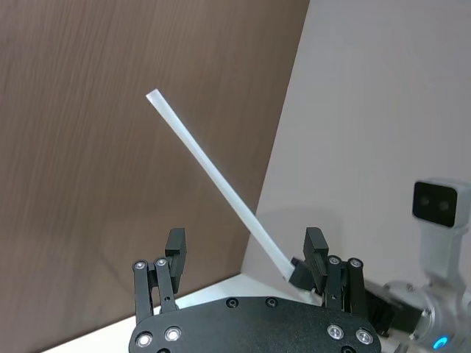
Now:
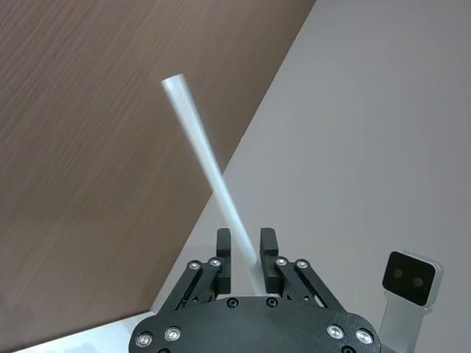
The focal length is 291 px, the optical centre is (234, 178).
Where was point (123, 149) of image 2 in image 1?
[169, 146]
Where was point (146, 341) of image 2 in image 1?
on the gripper
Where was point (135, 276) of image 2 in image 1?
[217, 247]
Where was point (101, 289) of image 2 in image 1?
[189, 262]
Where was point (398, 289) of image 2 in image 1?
[428, 215]
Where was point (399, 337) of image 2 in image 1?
[438, 261]
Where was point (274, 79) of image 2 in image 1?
[303, 28]
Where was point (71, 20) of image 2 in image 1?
[92, 61]
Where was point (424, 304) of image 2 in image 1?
[452, 225]
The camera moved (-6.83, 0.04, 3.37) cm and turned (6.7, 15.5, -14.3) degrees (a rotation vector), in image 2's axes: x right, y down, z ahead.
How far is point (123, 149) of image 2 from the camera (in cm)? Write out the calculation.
Match in image 1: (169, 146)
Lens distortion: small
With the camera's turn undone = (169, 146) rotated by (-6.7, -15.5, 14.3) degrees = (88, 152)
Disparity in x = 88 - 123 = -35 px
Pixels from centre = 88 - 234 = -146 px
Depth = (focal length · move right - pixels from centre · move ahead) / disparity = (291 · (-6.83) - (-146) · 3.37) / (-35) = (-1987.53 - (-492.02)) / (-35) = -1495.51 / (-35) = 42.7 cm
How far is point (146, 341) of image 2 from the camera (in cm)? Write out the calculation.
Match in image 1: it moves with the camera, so can't triangulate
Estimated depth ≈ 10.5 cm
